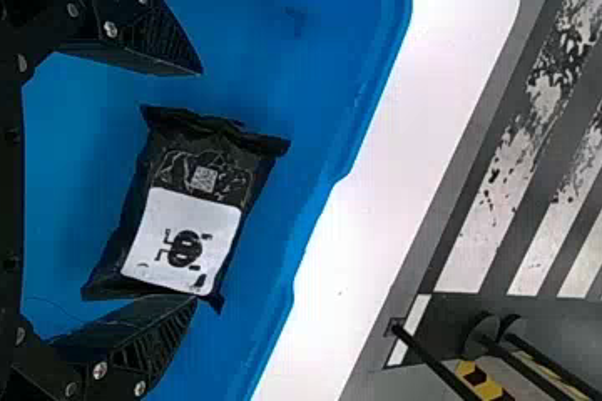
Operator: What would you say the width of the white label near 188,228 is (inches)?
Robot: Roughly 2 in.
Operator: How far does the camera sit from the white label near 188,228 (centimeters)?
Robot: Roughly 22 cm.
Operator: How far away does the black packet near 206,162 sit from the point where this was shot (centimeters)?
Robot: Roughly 22 cm.
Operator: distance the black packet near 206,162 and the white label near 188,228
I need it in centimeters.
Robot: Roughly 4 cm.
